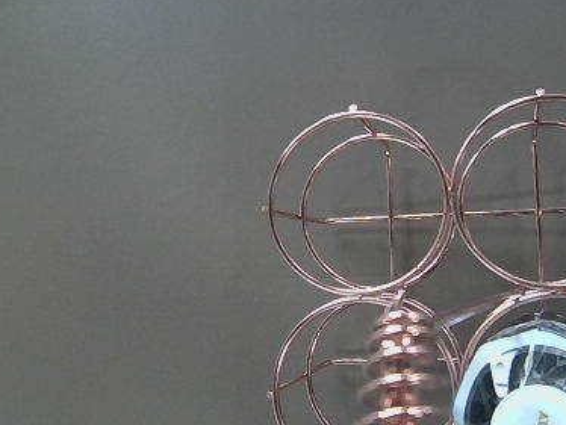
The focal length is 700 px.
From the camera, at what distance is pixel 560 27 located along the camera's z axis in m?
0.424

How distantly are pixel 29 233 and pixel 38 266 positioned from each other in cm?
2.4

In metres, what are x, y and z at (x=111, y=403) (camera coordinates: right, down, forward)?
(-0.110, 0.123, 0.464)

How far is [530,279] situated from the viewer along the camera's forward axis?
0.414 meters

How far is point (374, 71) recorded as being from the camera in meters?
0.447

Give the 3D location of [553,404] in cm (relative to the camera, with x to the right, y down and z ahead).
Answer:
(9.5, 6.8, 24.2)

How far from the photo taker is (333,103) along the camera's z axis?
1.480 feet

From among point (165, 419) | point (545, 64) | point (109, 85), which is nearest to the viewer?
point (545, 64)

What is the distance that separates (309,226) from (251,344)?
0.272ft

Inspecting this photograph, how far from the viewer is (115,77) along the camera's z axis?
1.591 feet

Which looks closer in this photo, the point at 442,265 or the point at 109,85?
the point at 442,265

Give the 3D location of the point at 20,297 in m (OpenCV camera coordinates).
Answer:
(-0.174, 0.057, 0.485)

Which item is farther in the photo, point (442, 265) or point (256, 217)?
point (256, 217)

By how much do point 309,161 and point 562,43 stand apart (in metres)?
0.173

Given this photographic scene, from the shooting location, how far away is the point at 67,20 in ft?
1.630

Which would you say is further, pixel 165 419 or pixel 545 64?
pixel 165 419

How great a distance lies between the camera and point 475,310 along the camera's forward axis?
41.7 cm

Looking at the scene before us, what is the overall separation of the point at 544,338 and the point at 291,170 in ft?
0.752

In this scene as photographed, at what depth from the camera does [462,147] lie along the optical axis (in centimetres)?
42.9

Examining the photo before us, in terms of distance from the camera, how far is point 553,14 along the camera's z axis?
0.426 m

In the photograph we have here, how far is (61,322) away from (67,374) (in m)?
0.034

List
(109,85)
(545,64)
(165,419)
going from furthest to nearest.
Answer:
(109,85)
(165,419)
(545,64)

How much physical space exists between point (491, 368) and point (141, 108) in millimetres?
306
